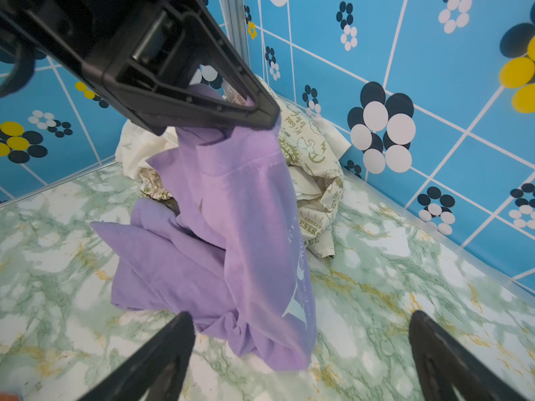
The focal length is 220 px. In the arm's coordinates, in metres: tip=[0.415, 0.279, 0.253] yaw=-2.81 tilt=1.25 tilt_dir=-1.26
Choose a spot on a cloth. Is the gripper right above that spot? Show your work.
Cloth: at (232, 274)
Where the gripper would land: (283, 392)
Error right in the picture ≈ -0.046 m
Error up in the picture ≈ 0.051 m
Picture right, in the arm's axes = (cos(yaw), sin(yaw)) = (cos(-2.81), sin(-2.81)) = (-0.946, -0.326)
Picture up, in the arm's axes = (-sin(yaw), cos(yaw)) = (0.326, -0.946)
Move = error right · picture right + error up · picture up = -0.046 · (-0.946, -0.326) + 0.051 · (0.326, -0.946) = (0.060, -0.033) m
New position = tip + move = (0.415, 0.279) + (0.060, -0.033) = (0.475, 0.246) m
Distance to move = √(0.060² + (-0.033)²) = 0.068 m
Lined up (within 0.02 m)? 0.068 ≥ 0.02, so no
